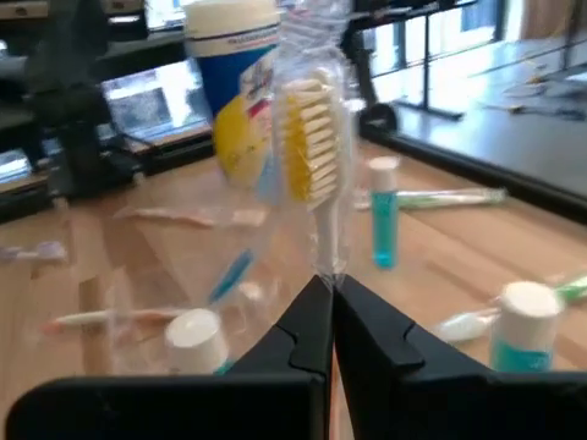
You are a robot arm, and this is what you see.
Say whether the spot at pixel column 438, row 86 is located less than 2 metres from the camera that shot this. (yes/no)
No
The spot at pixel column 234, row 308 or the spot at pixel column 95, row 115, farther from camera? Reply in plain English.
The spot at pixel column 95, row 115 is the farther one.
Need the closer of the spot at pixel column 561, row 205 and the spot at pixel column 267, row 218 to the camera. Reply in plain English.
The closer one is the spot at pixel column 561, row 205.
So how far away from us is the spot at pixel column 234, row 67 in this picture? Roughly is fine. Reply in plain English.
0.43 metres from the camera.
